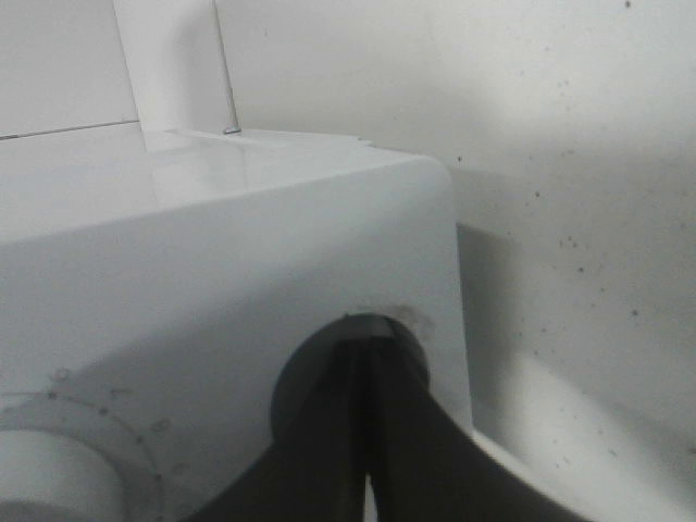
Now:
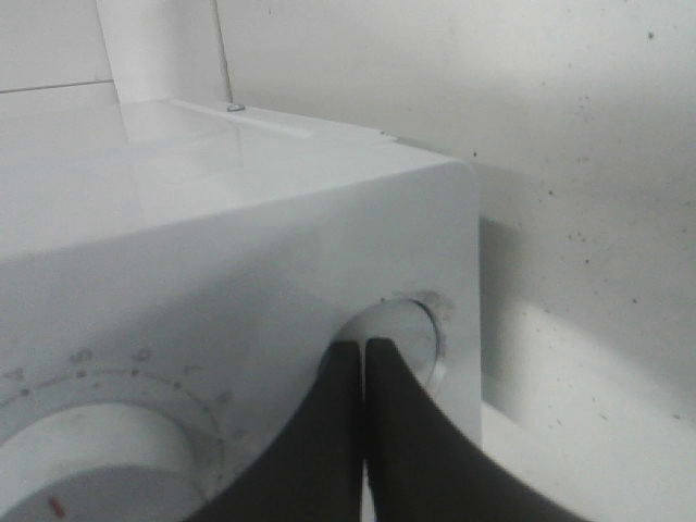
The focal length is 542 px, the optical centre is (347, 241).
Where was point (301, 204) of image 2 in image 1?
[245, 208]
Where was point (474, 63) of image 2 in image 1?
[453, 61]
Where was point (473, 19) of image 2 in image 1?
[449, 14]
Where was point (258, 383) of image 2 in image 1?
[200, 409]
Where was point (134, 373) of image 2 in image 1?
[51, 396]
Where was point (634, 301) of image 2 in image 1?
[634, 312]
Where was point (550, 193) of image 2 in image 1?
[537, 194]
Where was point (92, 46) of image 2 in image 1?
[120, 88]
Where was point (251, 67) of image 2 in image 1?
[253, 93]
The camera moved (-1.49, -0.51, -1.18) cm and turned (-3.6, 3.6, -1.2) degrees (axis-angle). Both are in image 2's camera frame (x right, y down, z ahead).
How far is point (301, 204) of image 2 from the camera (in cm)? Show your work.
Same point in image 1: (245, 208)
Lens distortion: small
Corrected for the turn = (245, 208) rotated by (3.6, -3.6, 1.2) degrees = (210, 170)
Shift in x = 210 − 301 = -91 px
Pixels from centre = 210 − 347 = -137 px
Depth = (focal length × move right − pixels from centre × move ahead) / shift = (542 × (-1.49) − (-137) × (-1.18)) / (-91) = (-807.58 − 161.66) / (-91) = -969.24 / (-91) = 10.7 cm
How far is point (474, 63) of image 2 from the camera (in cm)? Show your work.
Same point in image 1: (453, 61)
Lens distortion: small
Corrected for the turn = (453, 61) rotated by (3.6, -3.6, 1.2) degrees = (424, 26)
Shift in x = 424 − 474 = -50 px
Pixels from centre = 424 − 347 = 77 px
Depth = (focal length × move right − pixels from centre × move ahead) / shift = (542 × (-1.49) − 77 × (-1.18)) / (-50) = (-807.58 − (-90.86)) / (-50) = -716.72 / (-50) = 14.3 cm
